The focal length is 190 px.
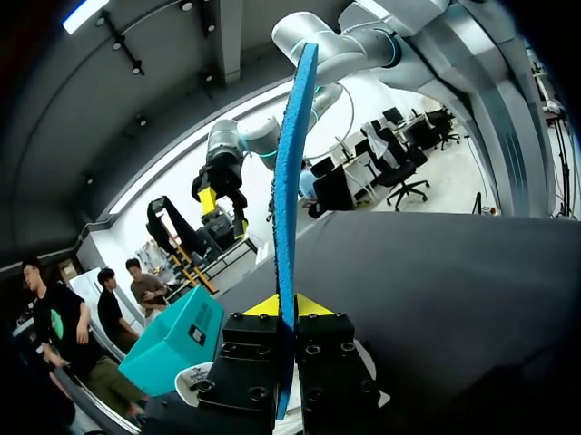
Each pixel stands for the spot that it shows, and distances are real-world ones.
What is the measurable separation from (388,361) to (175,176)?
11.392 ft

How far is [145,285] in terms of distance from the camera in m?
1.805

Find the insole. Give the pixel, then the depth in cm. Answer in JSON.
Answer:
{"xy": [290, 181], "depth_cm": 7.6}

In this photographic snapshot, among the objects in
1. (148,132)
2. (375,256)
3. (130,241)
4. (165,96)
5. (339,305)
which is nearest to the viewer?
(339,305)

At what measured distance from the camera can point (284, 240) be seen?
0.081 m

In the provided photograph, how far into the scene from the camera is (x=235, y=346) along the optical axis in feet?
0.222

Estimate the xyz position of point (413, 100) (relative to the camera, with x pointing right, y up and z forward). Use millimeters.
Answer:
(2879, 2831, 3067)

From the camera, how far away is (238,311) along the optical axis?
579mm

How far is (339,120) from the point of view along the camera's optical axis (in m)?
3.292

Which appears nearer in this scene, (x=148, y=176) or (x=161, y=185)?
(x=148, y=176)

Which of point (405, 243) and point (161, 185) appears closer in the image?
point (405, 243)

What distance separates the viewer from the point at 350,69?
11.62 inches

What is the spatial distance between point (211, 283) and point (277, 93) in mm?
3543

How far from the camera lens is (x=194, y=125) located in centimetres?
249.9

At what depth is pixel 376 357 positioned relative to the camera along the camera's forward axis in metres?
0.187

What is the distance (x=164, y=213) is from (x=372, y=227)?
2.474 m

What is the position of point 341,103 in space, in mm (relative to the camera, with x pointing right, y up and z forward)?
(1081, 2437, 3298)

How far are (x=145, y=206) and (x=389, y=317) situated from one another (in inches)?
144.44
